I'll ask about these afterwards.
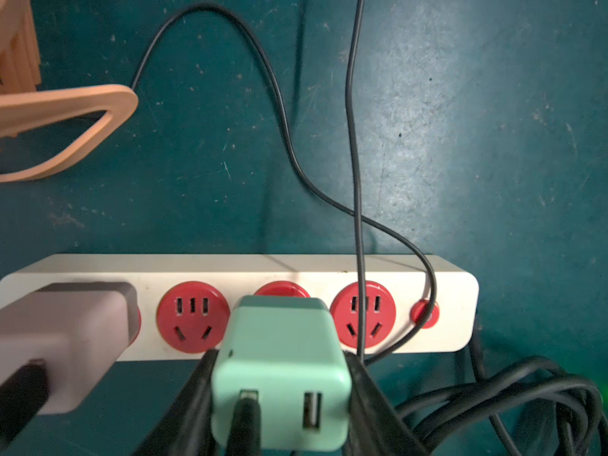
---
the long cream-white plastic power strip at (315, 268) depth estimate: 13.9 centimetres
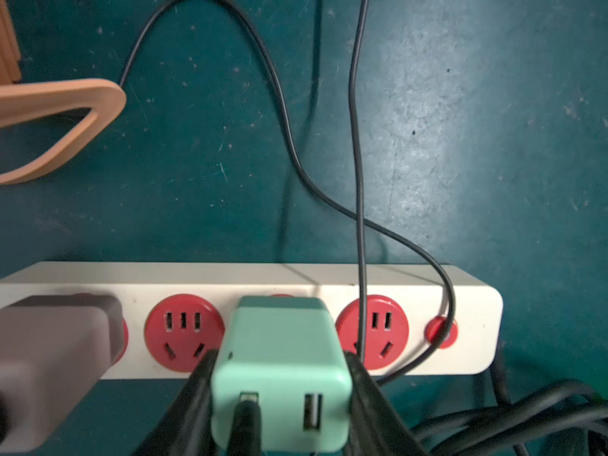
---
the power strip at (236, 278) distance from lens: 11.9 centimetres
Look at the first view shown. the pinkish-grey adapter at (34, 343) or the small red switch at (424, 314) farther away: The small red switch
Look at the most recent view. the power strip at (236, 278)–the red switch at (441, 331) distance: 10.0 centimetres
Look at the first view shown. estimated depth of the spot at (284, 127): 14.4 centimetres
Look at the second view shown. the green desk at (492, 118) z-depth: 14.6 centimetres
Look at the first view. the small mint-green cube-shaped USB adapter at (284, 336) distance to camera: 8.6 centimetres
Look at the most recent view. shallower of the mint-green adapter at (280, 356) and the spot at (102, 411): The mint-green adapter at (280, 356)
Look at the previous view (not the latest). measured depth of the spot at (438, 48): 15.3 centimetres
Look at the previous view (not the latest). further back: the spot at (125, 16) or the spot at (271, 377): The spot at (125, 16)
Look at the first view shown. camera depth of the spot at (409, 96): 15.5 centimetres
